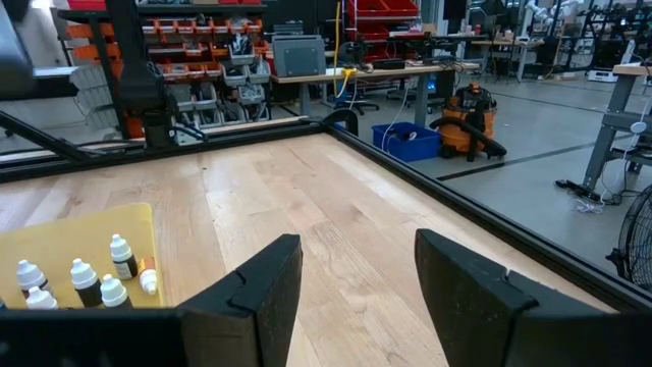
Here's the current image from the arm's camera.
To aim directly at the dark food coloring bottle @ [125, 264], the end effector must shift, in its own camera frame, down.
For alignment with the yellow tray @ [51, 244], the direction of travel is left.
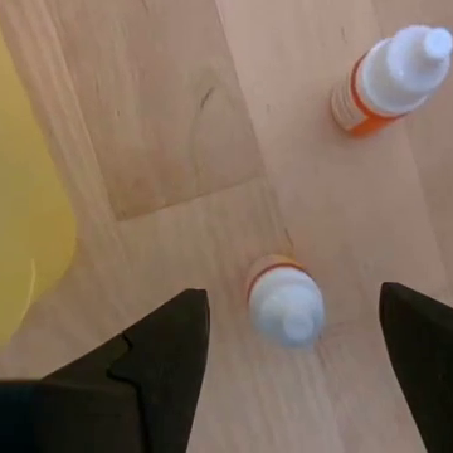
To aim directly at the small white-capped bottle @ [399, 73], the end effector must shift, in its own camera frame, up.
For alignment with the small white-capped bottle @ [399, 73], the direction of travel is right.
